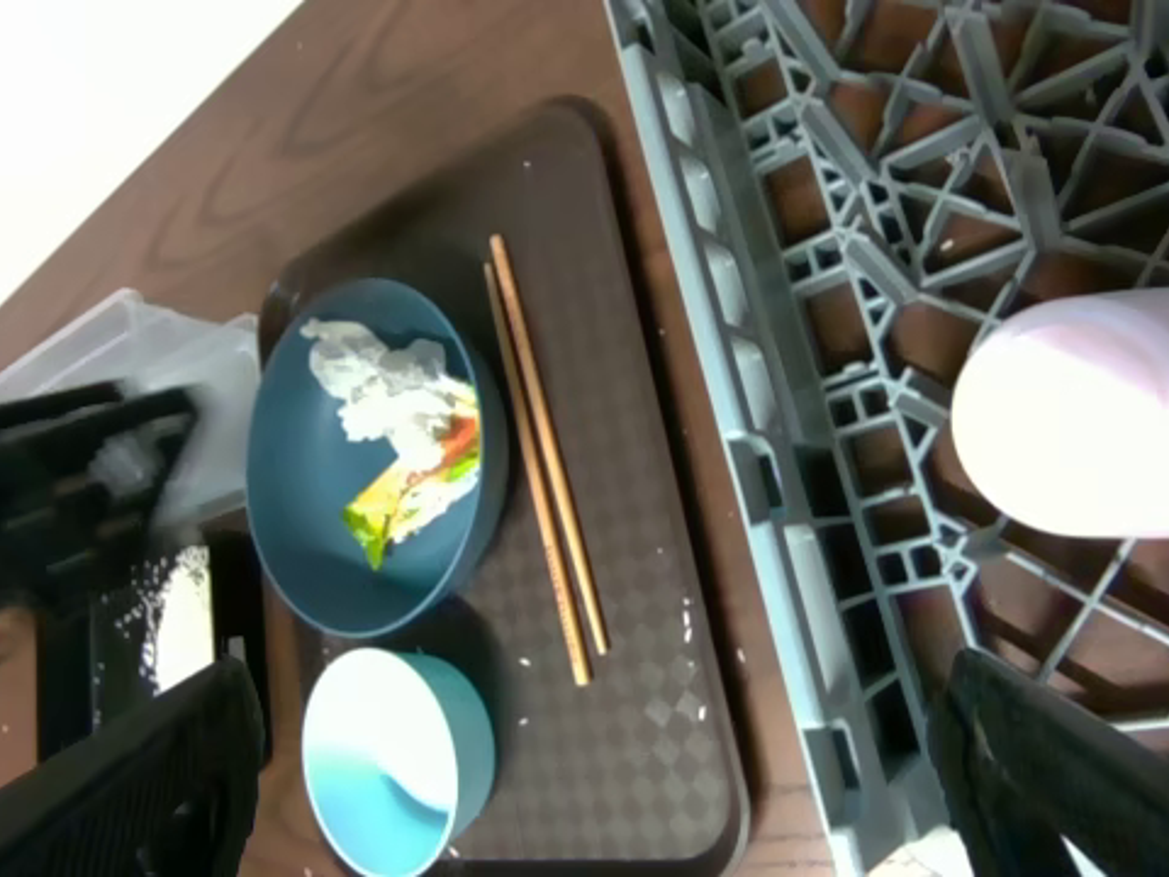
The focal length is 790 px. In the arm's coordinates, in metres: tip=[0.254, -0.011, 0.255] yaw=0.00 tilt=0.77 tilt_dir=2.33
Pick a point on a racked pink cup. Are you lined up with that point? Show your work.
Racked pink cup: pixel (1153, 400)
Spot straight below the gripper: (951, 584)
Error right in the image ≈ 0.063 m
Error up in the image ≈ 0.050 m
Image right, in the arm's axes = (cos(yaw), sin(yaw)) = (cos(0.00), sin(0.00)) = (1.000, 0.000)
Image up, in the arm's axes = (-sin(yaw), cos(yaw)) = (0.000, 1.000)
Move = error right × image right + error up × image up = 0.063 × (1.000, 0.000) + 0.050 × (0.000, 1.000) = (0.063, 0.050) m
New position = tip + move = (0.254, -0.011) + (0.063, 0.050) = (0.317, 0.039) m
Length of the move = √(0.063² + 0.050²) = 0.080 m
Lined up (within 0.02 m)? 0.080 ≥ 0.02, so no
